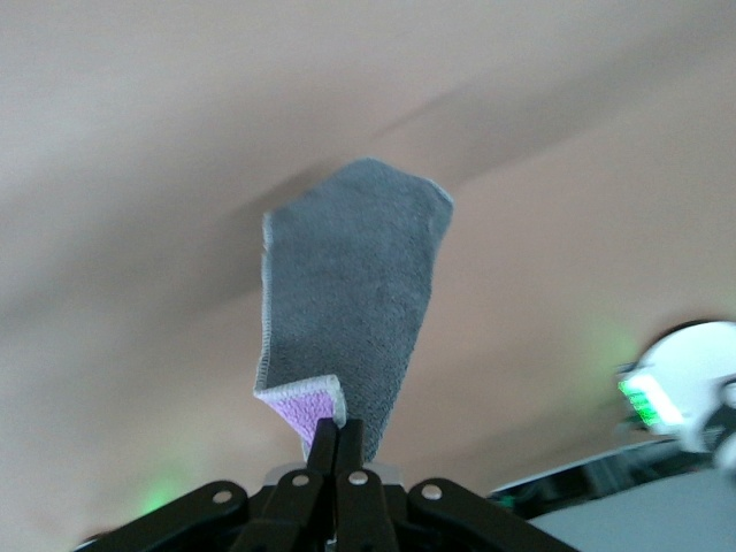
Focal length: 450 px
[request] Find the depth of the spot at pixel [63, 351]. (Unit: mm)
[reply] Its depth is about 569 mm.
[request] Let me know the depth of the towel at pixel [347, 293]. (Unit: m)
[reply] Around 0.212 m.
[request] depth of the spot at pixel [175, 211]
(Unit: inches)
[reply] Depth: 18.8 in.
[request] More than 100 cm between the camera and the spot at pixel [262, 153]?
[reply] no
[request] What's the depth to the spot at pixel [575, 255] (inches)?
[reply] It's about 20.9 in away.
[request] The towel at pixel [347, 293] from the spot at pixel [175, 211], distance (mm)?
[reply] It comes to 340 mm.
